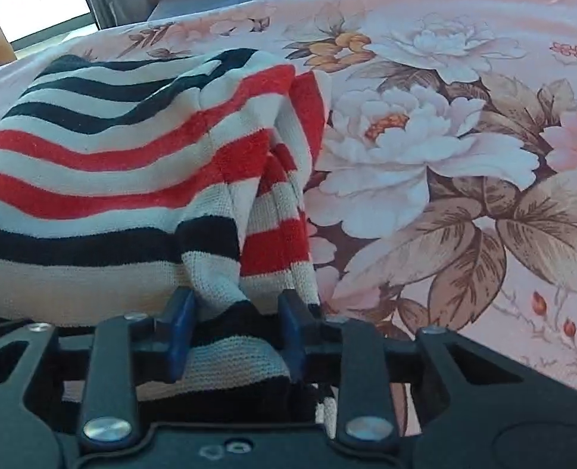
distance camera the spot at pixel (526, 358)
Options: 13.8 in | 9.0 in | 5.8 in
5.8 in
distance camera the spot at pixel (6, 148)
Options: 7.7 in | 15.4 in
7.7 in
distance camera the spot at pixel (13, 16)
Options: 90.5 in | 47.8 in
90.5 in
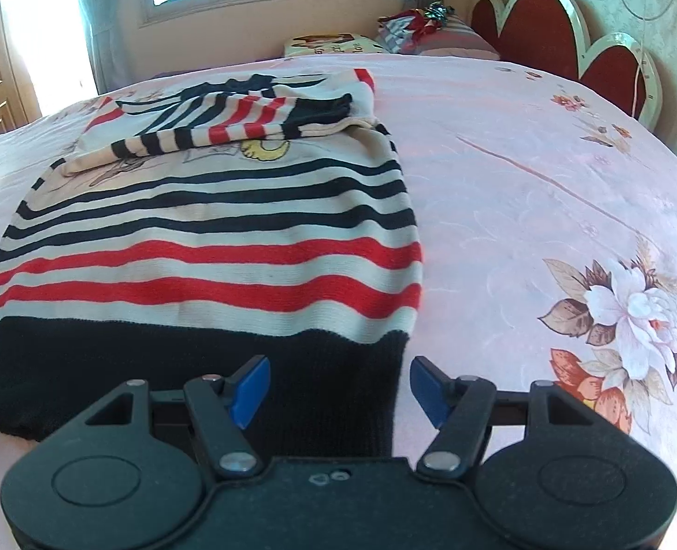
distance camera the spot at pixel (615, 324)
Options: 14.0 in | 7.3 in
7.3 in
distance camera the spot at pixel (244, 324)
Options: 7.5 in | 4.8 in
7.5 in
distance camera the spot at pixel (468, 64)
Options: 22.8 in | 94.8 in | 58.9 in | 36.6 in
22.8 in
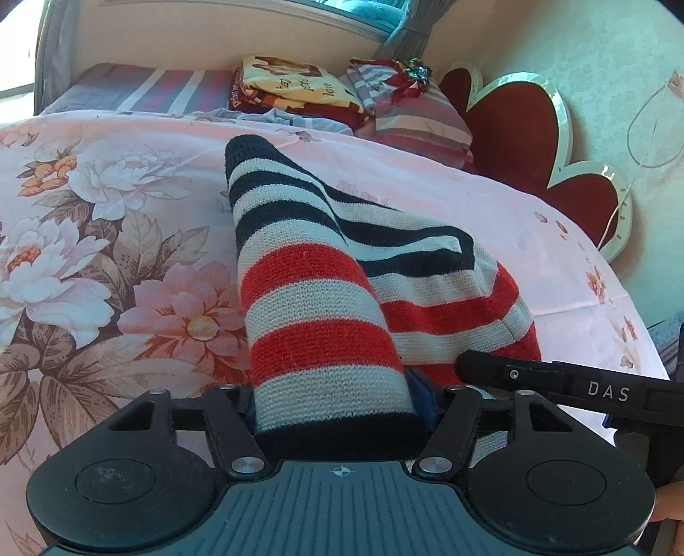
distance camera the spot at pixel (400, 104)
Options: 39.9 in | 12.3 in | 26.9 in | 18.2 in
39.9 in
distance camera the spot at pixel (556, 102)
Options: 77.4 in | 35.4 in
35.4 in
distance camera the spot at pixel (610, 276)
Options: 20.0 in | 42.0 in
20.0 in
